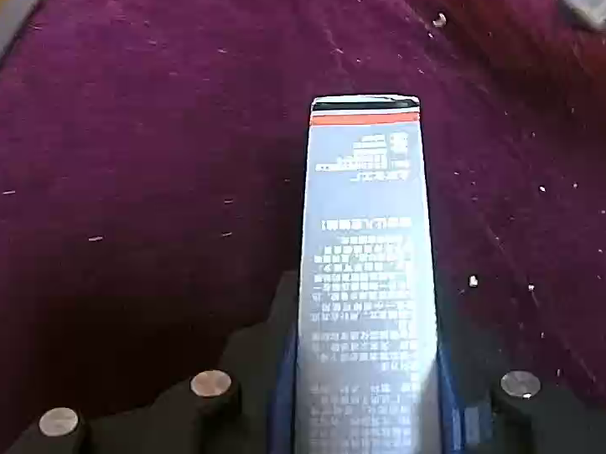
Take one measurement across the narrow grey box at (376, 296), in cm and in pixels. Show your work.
Physical size ~ 2.6 cm
Endpoints: (299, 296), (433, 296)
Apparent size = 433 - 299 = 134 px
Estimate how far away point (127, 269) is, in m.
0.127
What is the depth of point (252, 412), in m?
0.074
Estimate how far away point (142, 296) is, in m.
0.124
